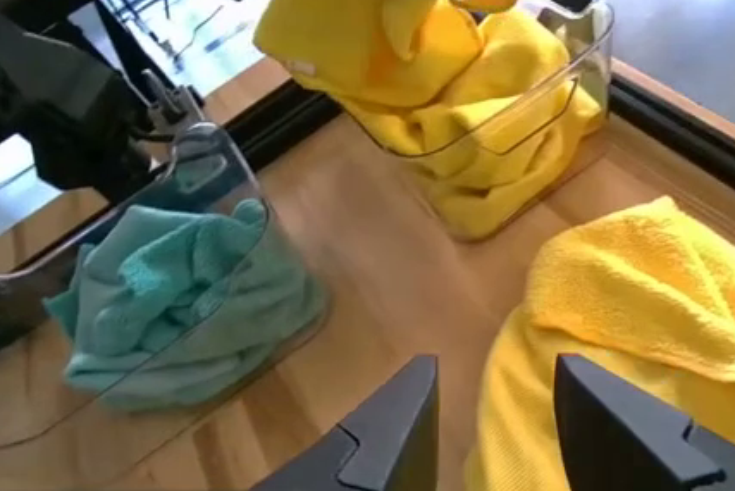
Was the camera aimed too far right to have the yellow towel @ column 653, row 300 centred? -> no
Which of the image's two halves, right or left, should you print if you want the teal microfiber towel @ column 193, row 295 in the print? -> left
